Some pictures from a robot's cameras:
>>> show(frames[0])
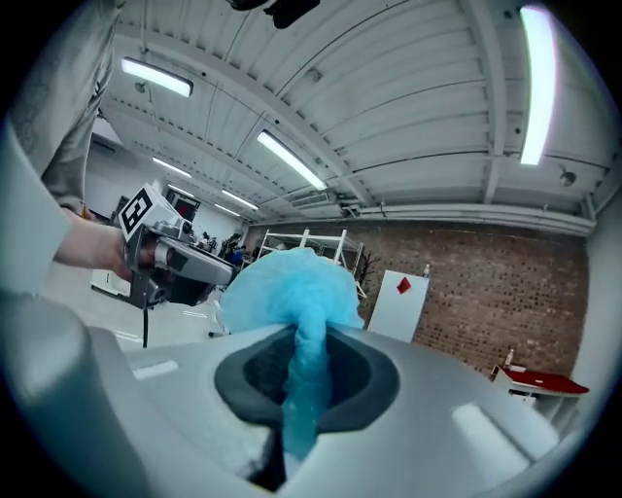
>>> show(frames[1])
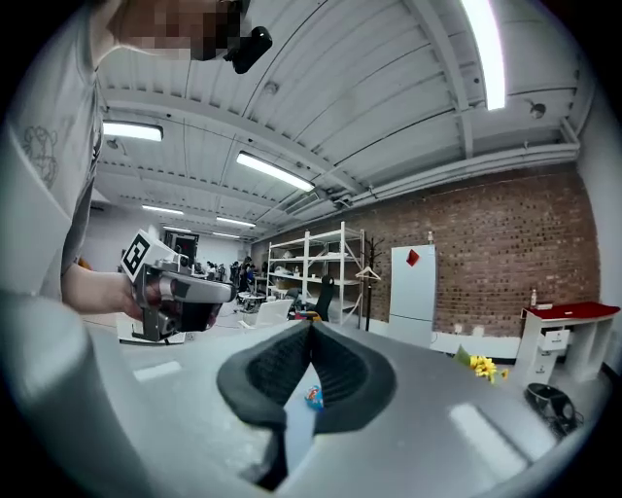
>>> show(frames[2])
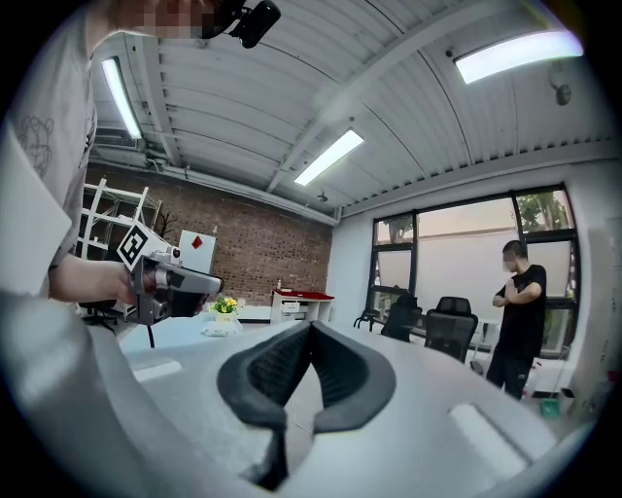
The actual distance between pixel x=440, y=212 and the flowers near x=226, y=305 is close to 3.3 m.
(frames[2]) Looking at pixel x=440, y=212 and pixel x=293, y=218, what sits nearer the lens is pixel x=440, y=212.
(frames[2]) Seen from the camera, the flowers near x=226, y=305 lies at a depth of 0.9 m.
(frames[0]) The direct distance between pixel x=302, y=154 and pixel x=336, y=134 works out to 0.7 m.
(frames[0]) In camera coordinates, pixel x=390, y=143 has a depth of 1.4 m.
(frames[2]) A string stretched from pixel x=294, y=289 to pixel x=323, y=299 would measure 0.8 m.
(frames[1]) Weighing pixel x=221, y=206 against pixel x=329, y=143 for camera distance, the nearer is pixel x=329, y=143.
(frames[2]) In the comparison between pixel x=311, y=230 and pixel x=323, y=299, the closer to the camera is pixel x=323, y=299.
